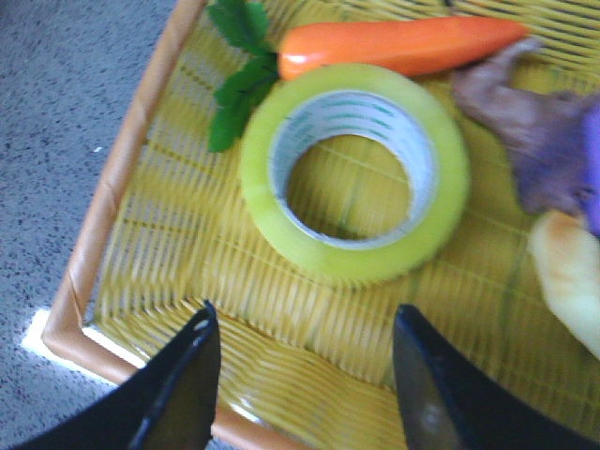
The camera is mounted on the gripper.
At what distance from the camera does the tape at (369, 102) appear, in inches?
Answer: About 9.6 in
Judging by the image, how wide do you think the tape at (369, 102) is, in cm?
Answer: About 11.0 cm
